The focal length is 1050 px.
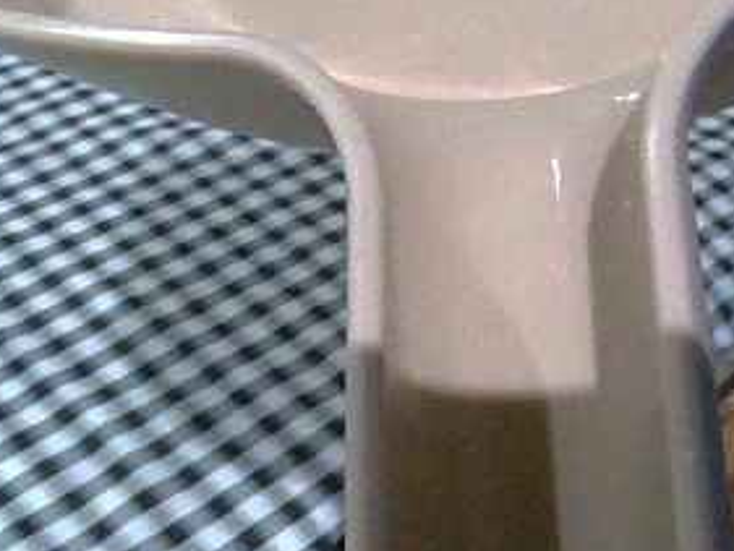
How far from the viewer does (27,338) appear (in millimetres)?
459

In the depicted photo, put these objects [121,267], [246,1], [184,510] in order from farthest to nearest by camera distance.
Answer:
[121,267], [184,510], [246,1]

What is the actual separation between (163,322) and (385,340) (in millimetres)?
391

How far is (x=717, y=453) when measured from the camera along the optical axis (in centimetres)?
7.6

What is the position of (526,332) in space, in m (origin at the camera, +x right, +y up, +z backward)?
(0.016, -0.006, -0.105)

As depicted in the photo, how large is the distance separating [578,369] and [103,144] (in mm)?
502

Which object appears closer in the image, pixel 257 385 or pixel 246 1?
pixel 246 1

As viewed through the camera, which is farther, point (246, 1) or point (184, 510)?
point (184, 510)

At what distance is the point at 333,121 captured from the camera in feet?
0.312

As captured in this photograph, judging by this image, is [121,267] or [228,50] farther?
[121,267]

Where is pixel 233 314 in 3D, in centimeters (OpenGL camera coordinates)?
(-5.9, -1.8, -46.8)

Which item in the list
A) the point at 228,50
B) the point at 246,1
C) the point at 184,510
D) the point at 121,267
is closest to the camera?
the point at 228,50

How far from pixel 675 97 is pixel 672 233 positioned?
0.47 inches

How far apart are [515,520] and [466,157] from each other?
41mm

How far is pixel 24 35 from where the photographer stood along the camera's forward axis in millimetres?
105

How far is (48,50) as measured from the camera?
0.107m

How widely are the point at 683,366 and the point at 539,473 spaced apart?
23 mm

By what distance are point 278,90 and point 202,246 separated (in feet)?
1.331

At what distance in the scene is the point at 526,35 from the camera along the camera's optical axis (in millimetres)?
172

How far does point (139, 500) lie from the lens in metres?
0.397

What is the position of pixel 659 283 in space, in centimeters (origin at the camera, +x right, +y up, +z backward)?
(2.4, -0.1, -8.4)

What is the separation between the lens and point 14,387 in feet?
1.437

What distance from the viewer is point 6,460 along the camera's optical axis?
409 mm
